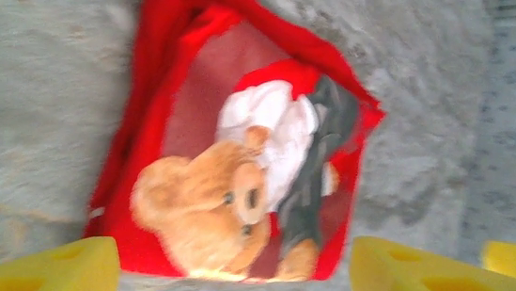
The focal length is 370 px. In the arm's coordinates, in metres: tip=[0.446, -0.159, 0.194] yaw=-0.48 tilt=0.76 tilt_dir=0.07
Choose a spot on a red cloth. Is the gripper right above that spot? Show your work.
Red cloth: pixel (170, 38)
Going straight down, the gripper lands at: (58, 158)
Offset right in the image ≈ 0.060 m
Offset up in the image ≈ 0.075 m
Image right, in the arm's axes = (cos(yaw), sin(yaw)) = (cos(-0.48), sin(-0.48)) = (0.887, -0.462)
Image up, in the arm's axes = (-sin(yaw), cos(yaw)) = (0.462, 0.887)
Move = offset right * image right + offset up * image up = 0.060 * (0.887, -0.462) + 0.075 * (0.462, 0.887) = (0.088, 0.039) m
New position = tip + move = (0.446, -0.159) + (0.088, 0.039) = (0.534, -0.120) m
Distance to move = sqrt(0.088^2 + 0.039^2) = 0.096 m
Lined up (within 0.02 m)? 0.096 >= 0.02, so no
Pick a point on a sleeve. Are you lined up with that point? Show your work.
Sleeve: pixel (259, 105)
Going straight down, the gripper lands at: (58, 158)
Offset right in the image ≈ 0.132 m
Offset up in the image ≈ 0.032 m
Image right, in the arm's axes = (cos(yaw), sin(yaw)) = (cos(-0.48), sin(-0.48)) = (0.887, -0.462)
Image up, in the arm's axes = (-sin(yaw), cos(yaw)) = (0.462, 0.887)
Move = offset right * image right + offset up * image up = 0.132 * (0.887, -0.462) + 0.032 * (0.462, 0.887) = (0.132, -0.033) m
New position = tip + move = (0.446, -0.159) + (0.132, -0.033) = (0.578, -0.192) m
Distance to move = sqrt(0.132^2 + (-0.033)^2) = 0.136 m
Lined up (within 0.02 m)? 0.136 >= 0.02, so no
